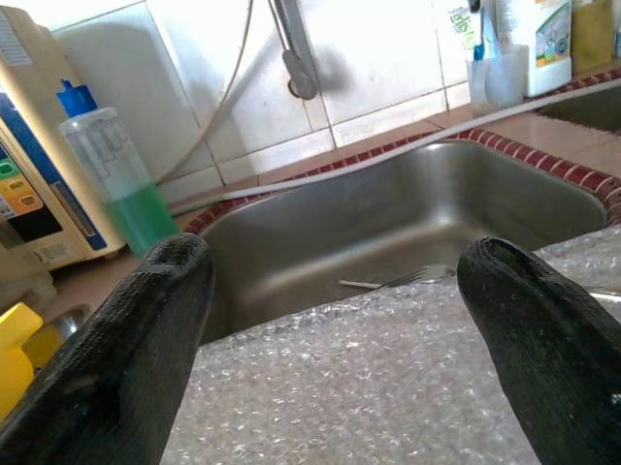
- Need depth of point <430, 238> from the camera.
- ~576 mm
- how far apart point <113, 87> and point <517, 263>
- ~594 mm
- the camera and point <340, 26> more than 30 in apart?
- no
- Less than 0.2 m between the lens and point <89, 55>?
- no
